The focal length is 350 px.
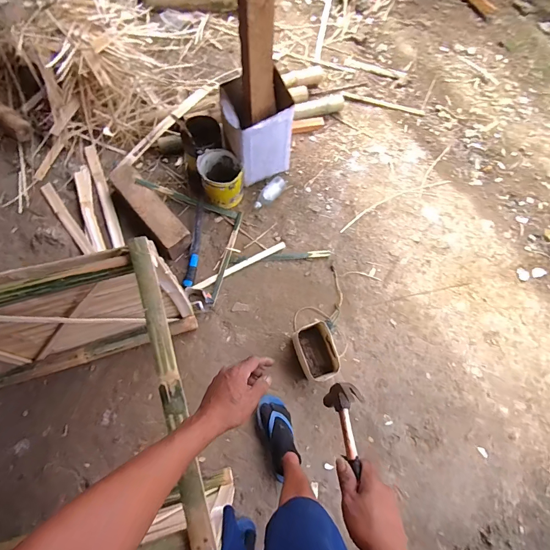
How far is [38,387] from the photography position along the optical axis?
3.876 ft

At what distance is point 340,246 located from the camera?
1479mm

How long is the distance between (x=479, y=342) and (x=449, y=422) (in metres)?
0.345

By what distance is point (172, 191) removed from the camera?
1496mm

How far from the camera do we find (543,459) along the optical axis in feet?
4.345

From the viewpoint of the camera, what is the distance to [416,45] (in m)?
2.063

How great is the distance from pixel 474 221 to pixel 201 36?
1.732 metres

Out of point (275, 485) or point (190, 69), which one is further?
point (190, 69)

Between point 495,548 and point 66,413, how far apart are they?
1.544m

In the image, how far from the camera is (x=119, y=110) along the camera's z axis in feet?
5.118

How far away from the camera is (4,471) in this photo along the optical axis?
112.8cm

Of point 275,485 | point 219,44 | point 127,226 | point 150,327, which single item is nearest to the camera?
point 150,327

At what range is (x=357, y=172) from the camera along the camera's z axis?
5.328 feet

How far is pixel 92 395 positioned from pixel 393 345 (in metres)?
1.125

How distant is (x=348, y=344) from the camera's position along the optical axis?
4.386ft

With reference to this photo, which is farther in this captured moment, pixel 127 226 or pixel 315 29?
pixel 315 29

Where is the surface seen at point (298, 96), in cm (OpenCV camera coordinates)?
(11.1, -85.7, 169.4)

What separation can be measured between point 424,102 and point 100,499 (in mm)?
2163

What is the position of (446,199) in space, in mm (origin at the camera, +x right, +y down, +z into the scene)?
(787, -346, 1633)

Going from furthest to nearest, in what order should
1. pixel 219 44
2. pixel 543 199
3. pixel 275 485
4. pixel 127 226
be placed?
1. pixel 219 44
2. pixel 543 199
3. pixel 127 226
4. pixel 275 485

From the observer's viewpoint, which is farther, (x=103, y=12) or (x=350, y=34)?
(x=350, y=34)

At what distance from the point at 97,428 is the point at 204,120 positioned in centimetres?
121.4

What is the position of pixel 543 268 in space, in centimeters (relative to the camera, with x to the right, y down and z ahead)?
(118.3, -2.9, 157.8)
